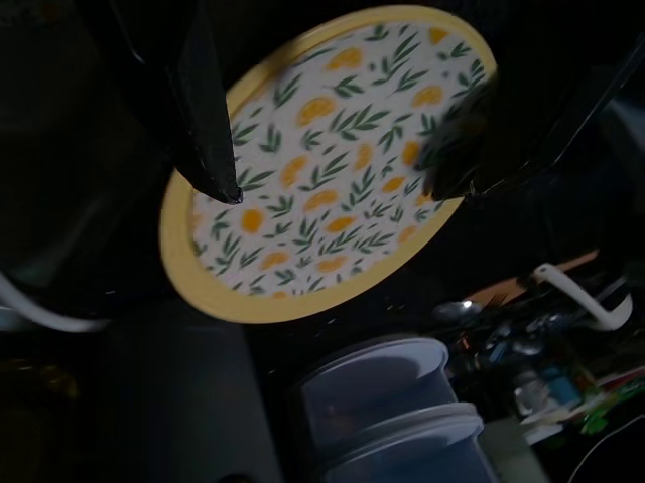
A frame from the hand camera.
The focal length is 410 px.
* **point (191, 202) depth (centimetres):** 17.2
* **Euclidean distance point (335, 52) to point (225, 280) (centimetres):** 12.5
* **point (347, 77) distance to camera (centimetres):** 16.2
* **point (345, 40) camera distance (centimetres):** 14.9
* **point (73, 316) to point (174, 178) dist (centimetres):** 12.7
* **which farther point (174, 178) or point (225, 280):** point (225, 280)
* **point (73, 316) depth value (centimetres):** 22.8
